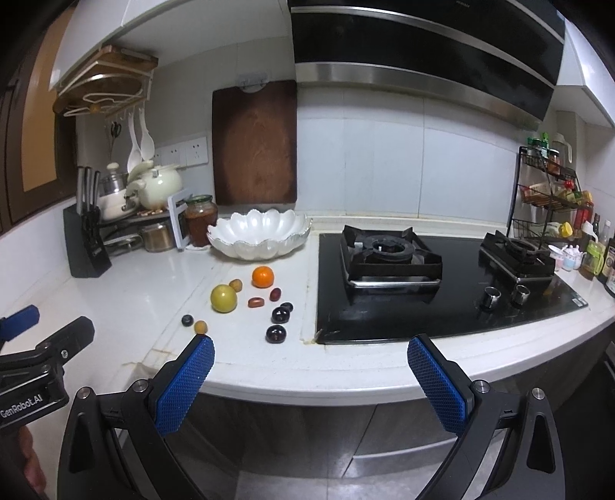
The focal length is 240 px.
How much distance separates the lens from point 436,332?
1.080 ft

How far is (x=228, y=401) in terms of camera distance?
31.2 centimetres

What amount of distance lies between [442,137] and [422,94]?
0.16 m

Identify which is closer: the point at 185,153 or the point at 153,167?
the point at 153,167

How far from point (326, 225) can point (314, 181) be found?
0.15 m

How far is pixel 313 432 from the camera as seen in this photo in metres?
0.35

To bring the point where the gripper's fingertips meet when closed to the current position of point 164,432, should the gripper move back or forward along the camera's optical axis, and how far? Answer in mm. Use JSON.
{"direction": "back", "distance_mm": 76}

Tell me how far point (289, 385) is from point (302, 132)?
2.188 ft

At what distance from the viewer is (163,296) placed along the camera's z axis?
1.423 ft

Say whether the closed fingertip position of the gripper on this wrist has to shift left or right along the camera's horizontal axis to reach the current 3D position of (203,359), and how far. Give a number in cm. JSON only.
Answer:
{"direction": "left", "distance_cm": 5.0}

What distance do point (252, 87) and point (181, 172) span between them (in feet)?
1.25

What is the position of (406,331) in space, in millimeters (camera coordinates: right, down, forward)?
(148, 104, 338)

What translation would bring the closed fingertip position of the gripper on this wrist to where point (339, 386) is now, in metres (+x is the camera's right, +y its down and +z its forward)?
(0.034, 0.114, 0.135)

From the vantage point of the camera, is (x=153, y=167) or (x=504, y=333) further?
(x=153, y=167)

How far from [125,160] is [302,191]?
2.226 feet

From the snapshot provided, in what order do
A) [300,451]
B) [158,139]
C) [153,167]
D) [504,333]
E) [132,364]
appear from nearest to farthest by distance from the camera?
[132,364], [504,333], [300,451], [153,167], [158,139]

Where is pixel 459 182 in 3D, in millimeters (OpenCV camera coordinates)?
(521, -288, 675)

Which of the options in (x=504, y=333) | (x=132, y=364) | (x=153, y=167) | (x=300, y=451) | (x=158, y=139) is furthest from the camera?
(x=158, y=139)

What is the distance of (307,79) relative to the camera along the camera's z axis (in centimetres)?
49.5

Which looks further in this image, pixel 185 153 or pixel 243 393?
pixel 185 153

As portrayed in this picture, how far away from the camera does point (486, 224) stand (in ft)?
2.39

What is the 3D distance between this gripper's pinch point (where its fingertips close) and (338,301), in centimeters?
29.3

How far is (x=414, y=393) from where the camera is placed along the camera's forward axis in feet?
0.85

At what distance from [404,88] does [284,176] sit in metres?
0.46

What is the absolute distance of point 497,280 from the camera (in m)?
0.45

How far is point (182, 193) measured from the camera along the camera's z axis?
0.63 meters

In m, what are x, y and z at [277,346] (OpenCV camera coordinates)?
(-0.049, 0.119, 0.327)
